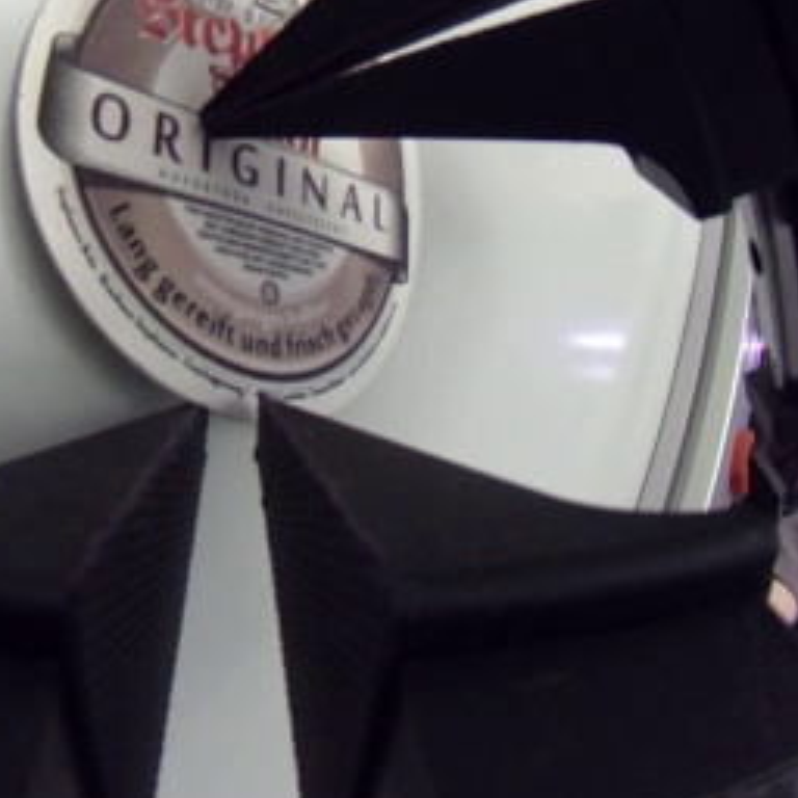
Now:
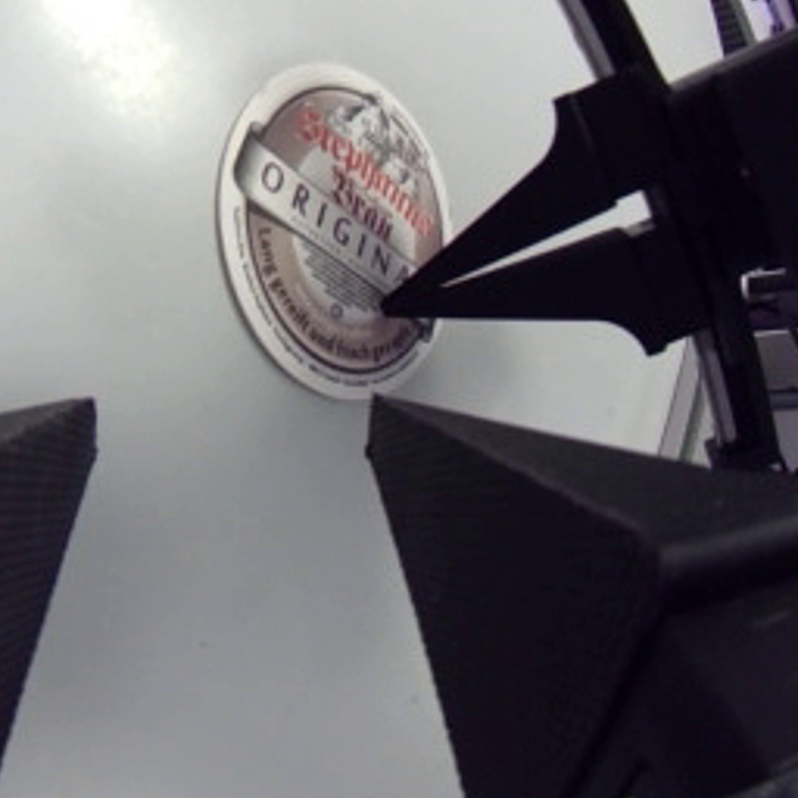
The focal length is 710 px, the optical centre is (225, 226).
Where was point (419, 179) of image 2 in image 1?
hidden
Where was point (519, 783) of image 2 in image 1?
on the gripper
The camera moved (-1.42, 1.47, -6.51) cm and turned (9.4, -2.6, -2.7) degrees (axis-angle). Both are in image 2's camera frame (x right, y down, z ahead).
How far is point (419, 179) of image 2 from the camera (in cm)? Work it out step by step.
In image 1: hidden, so can't triangulate
Depth by eye ≈ 23.4 cm
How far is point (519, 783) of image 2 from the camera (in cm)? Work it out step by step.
In image 1: it moves with the camera, so can't triangulate
Depth by eye ≈ 6.3 cm
